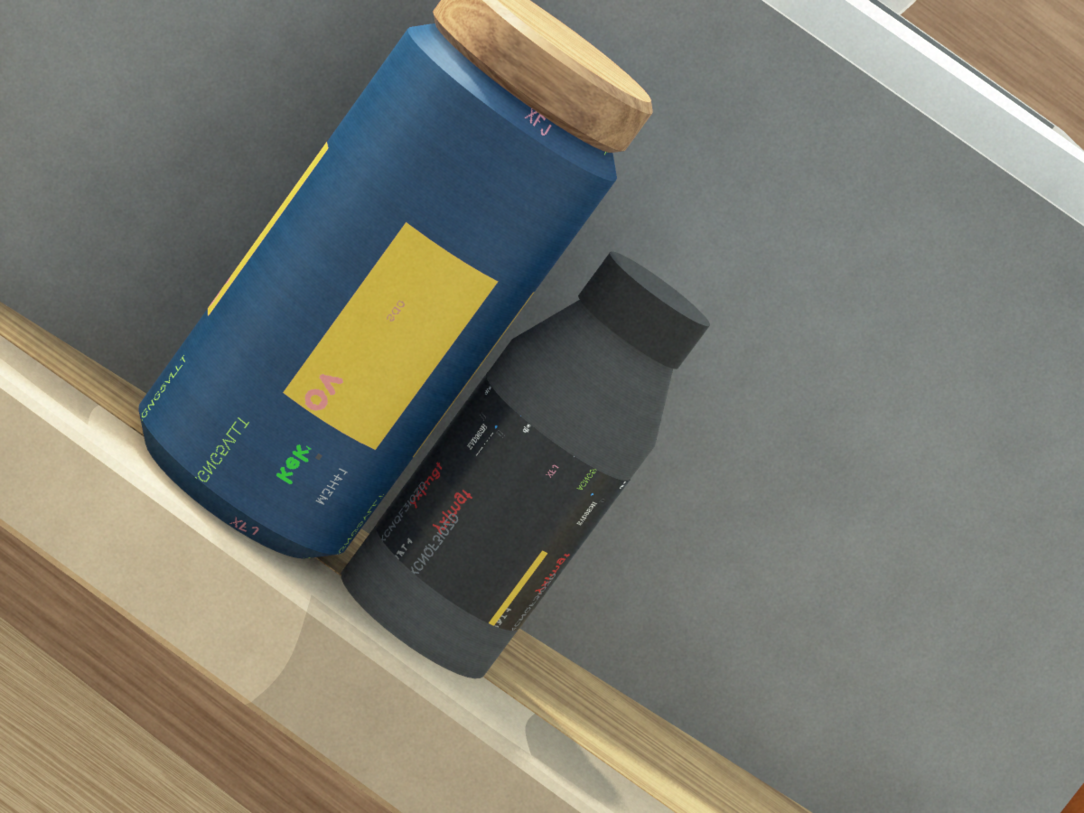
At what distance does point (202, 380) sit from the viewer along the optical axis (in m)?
1.004

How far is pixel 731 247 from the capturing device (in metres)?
1.078

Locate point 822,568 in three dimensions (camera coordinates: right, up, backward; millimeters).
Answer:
(74, -43, -1111)

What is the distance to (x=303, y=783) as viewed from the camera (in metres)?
3.844

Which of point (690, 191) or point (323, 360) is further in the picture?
point (690, 191)

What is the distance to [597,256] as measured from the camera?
3.522ft

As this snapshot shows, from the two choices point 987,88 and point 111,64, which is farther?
point 987,88

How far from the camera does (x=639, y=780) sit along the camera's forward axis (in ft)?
3.434

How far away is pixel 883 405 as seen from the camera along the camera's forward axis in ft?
3.604

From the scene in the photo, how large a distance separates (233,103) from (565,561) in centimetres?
14.1

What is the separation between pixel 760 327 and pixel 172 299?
15.1 cm

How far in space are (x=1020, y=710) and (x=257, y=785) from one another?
108.61 inches

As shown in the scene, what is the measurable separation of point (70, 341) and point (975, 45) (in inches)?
105.54

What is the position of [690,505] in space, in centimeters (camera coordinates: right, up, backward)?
(3.9, -2.6, -109.9)

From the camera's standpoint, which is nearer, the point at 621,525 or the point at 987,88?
the point at 621,525

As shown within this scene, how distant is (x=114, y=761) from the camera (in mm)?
3737

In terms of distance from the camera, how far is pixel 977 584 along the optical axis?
1119 mm
